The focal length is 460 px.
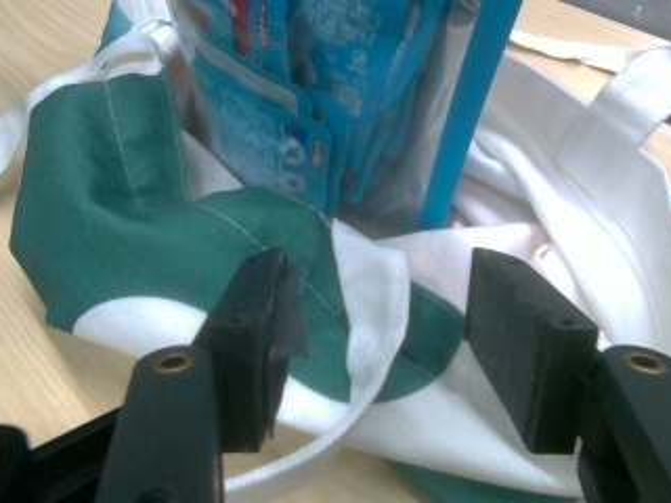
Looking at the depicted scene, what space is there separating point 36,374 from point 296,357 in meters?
0.116

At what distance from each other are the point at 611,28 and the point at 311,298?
346 mm

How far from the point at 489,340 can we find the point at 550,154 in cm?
13.0

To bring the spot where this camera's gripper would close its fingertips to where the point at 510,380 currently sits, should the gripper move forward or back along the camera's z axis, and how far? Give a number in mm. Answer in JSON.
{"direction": "back", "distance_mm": 28}

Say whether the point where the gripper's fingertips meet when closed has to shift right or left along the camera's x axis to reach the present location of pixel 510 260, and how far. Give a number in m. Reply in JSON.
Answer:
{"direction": "right", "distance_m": 0.028}

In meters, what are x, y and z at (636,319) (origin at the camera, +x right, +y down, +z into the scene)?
(0.106, 0.024, 0.159)

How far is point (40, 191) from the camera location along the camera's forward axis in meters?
0.154

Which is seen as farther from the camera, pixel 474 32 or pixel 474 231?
pixel 474 231

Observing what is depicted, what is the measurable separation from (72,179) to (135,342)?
5.8cm

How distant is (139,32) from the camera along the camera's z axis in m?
0.207

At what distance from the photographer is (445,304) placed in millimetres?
142

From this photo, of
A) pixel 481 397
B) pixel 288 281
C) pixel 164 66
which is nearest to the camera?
pixel 288 281

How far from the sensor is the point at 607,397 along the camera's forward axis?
0.064m

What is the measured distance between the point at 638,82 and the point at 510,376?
138mm

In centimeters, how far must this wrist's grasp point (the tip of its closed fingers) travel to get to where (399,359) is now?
4.6

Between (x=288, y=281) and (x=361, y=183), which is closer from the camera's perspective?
(x=288, y=281)

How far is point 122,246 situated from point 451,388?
0.365ft

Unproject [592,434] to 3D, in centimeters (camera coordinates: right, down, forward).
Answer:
(4.0, 2.8, 7.0)

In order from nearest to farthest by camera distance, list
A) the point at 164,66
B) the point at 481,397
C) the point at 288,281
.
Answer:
the point at 288,281 < the point at 481,397 < the point at 164,66

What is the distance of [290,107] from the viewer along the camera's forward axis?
16.0cm

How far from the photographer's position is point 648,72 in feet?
0.534

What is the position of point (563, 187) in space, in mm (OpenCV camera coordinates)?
(95, -27, 190)

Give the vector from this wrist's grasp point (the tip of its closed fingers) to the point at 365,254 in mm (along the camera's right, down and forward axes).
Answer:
(1, -5, 38)

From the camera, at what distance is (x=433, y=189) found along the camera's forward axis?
175mm

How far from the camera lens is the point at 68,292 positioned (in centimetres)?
14.9

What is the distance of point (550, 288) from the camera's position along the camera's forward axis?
84 millimetres

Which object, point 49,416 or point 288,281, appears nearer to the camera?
point 288,281
